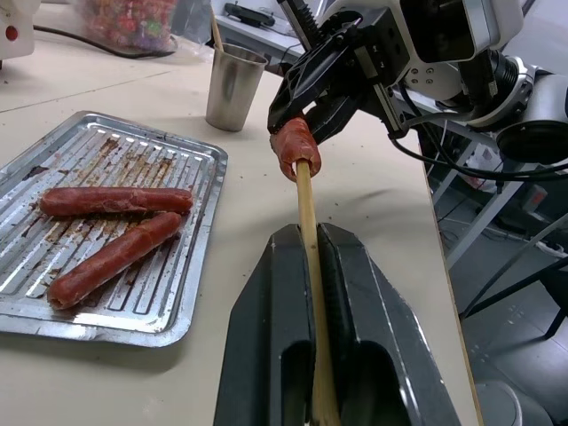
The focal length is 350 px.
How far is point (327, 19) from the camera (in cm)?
21.6
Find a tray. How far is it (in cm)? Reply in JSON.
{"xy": [143, 308], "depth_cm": 18.8}
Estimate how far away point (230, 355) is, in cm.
6.0
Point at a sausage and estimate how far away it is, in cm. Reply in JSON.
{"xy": [72, 287], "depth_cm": 16.8}
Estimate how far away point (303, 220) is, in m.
0.10
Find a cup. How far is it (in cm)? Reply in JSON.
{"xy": [237, 67], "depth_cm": 38.3}
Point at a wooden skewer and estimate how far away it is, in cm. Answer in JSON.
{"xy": [324, 399], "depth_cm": 6.6}
